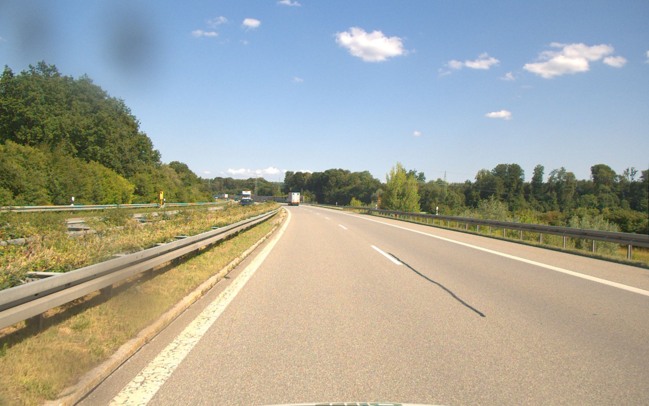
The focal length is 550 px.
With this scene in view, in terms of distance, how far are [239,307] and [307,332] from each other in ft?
5.93

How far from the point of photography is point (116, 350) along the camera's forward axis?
17.4ft

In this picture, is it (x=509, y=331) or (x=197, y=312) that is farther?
(x=197, y=312)

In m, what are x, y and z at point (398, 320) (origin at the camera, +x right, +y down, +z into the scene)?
(0.89, 1.50, 7.07)

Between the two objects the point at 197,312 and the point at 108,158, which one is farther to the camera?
the point at 108,158

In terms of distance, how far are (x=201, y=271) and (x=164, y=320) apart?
411 centimetres

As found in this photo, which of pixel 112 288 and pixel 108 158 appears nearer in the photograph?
pixel 112 288

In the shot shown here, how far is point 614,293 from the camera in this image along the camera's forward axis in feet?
30.5

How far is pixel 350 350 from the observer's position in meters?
5.71

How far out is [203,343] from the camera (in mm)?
5881

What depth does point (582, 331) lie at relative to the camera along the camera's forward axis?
6.56 m

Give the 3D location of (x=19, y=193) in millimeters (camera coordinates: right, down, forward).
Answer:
(-20255, -423, 35598)

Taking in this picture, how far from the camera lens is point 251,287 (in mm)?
9745

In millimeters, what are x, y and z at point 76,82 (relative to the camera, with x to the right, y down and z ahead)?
(-29090, -12795, 62722)

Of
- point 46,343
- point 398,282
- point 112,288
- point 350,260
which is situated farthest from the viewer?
point 350,260

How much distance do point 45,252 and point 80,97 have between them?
214 feet

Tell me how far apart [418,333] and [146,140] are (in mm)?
78300

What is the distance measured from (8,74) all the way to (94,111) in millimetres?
16730

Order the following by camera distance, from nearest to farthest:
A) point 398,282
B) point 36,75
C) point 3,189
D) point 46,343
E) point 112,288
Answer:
point 46,343 < point 112,288 < point 398,282 < point 3,189 < point 36,75

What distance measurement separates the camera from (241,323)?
22.4ft

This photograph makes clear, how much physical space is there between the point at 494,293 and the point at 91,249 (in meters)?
6.34

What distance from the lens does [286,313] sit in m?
7.56

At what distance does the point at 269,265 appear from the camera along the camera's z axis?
13.2 m
